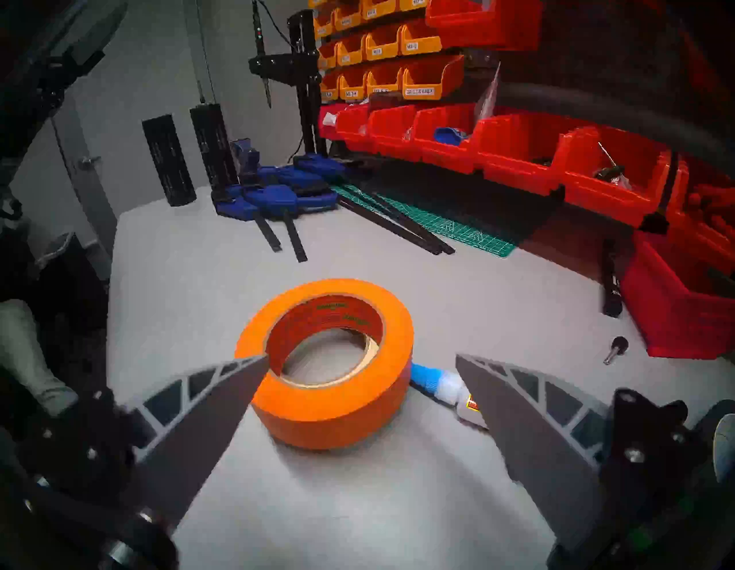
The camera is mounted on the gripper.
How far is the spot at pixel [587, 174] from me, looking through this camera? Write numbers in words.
twenty-eight centimetres

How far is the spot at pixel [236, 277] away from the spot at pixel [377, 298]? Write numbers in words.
twenty-three centimetres

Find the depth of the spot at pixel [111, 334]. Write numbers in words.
twenty-eight centimetres

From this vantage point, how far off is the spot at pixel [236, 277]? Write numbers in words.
thirty-five centimetres

